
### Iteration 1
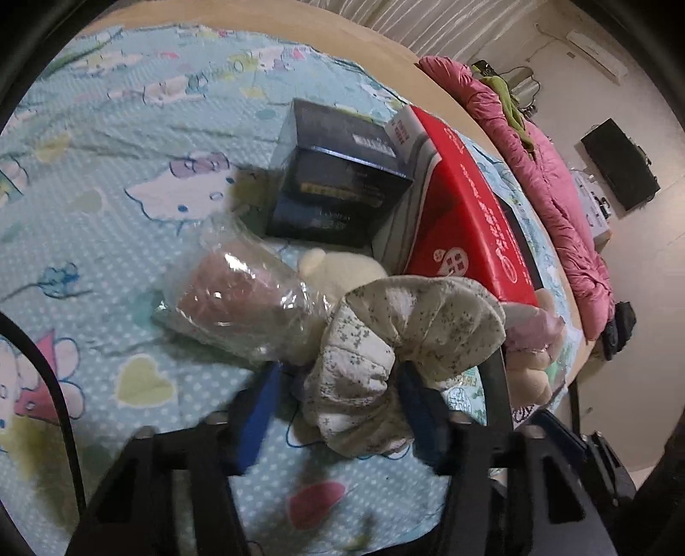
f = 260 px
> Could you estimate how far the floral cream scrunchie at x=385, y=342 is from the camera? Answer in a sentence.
The depth is 4.3 inches.
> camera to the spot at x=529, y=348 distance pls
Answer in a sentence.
I'd estimate 6.9 inches.
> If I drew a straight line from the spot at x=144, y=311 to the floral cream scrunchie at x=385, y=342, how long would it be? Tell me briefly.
Close to 4.6 inches.

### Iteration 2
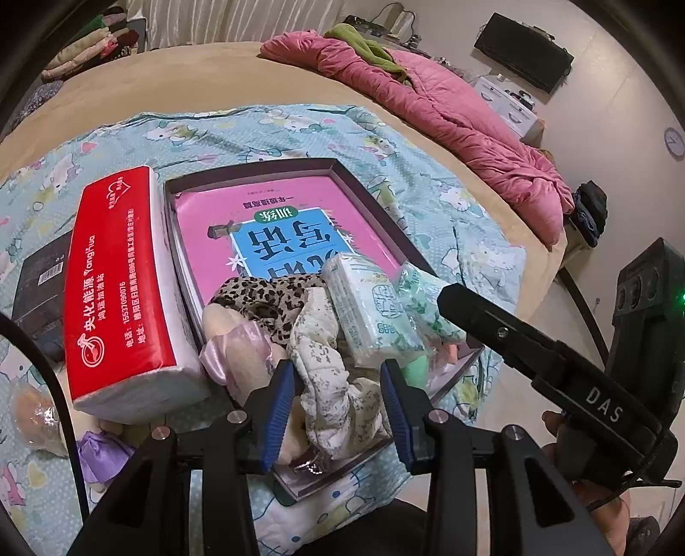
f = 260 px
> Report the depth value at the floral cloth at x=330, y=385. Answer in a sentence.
The depth is 4.8 inches.
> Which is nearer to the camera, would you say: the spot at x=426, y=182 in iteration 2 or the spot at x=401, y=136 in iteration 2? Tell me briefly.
Going with the spot at x=426, y=182 in iteration 2.
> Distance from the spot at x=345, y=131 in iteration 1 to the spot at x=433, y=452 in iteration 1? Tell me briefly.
Looks like 6.6 inches.
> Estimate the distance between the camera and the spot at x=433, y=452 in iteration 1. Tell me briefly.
Roughly 2.6 inches from the viewpoint.
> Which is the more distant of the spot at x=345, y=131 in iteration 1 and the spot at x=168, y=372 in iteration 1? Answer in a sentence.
My answer is the spot at x=345, y=131 in iteration 1.
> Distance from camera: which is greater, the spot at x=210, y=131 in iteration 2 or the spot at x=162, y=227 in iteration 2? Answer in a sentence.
The spot at x=210, y=131 in iteration 2 is further.
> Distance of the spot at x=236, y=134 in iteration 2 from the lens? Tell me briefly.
Roughly 13.6 inches from the viewpoint.
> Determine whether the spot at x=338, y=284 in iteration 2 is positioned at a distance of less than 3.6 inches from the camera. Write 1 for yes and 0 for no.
0
